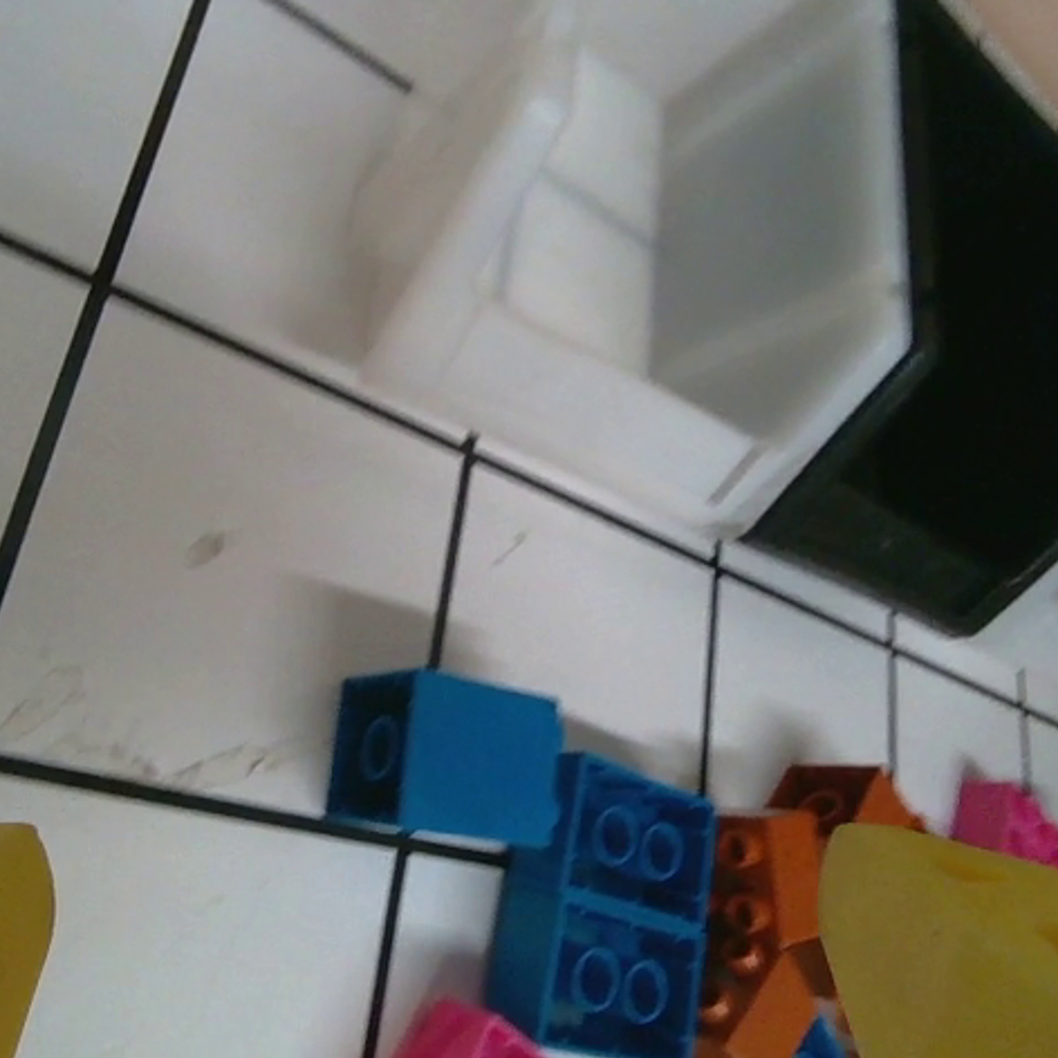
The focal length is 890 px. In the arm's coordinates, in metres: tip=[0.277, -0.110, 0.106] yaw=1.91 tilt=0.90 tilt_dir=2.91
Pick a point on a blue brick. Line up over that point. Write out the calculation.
Blue brick: at (449, 752)
Going straight down, the gripper lands at: (141, 824)
Gap right in the picture ≈ 0.052 m
Gap up in the picture ≈ 0.015 m
Picture right, in the arm's axes = (cos(yaw), sin(yaw)) = (cos(1.91), sin(1.91)) = (-0.333, 0.943)
Picture up, in the arm's axes = (-sin(yaw), cos(yaw)) = (-0.943, -0.333)
Move = gap right × picture right + gap up × picture up = 0.052 × (-0.333, 0.943) + 0.015 × (-0.943, -0.333) = (-0.031, 0.044) m
Target = tip + move = (0.277, -0.110) + (-0.031, 0.044) = (0.246, -0.066) m
Length of the move = √((-0.031)² + 0.044²) = 0.054 m
Lined up to begin with (within 0.02 m)? 0.054 ≥ 0.02, so no
